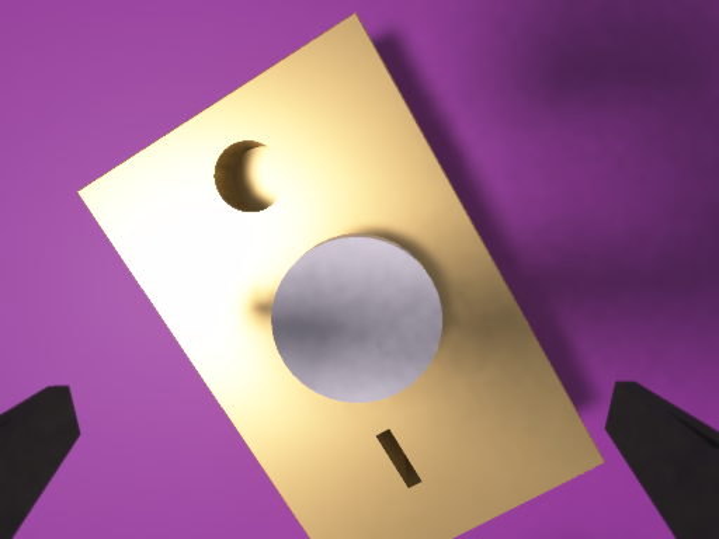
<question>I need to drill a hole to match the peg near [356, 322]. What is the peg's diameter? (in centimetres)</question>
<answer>4.5</answer>
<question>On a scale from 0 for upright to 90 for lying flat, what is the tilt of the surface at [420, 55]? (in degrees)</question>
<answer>90</answer>
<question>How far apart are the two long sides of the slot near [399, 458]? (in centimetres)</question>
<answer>0.5</answer>
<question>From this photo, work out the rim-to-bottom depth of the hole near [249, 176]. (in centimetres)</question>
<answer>1.9</answer>
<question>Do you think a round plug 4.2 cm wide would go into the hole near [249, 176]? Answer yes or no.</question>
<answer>No</answer>
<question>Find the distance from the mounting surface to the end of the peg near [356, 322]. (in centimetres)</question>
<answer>1.0</answer>
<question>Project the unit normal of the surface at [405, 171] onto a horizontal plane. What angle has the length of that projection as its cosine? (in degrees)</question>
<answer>90</answer>
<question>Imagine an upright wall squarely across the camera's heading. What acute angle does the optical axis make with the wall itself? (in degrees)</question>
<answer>9</answer>
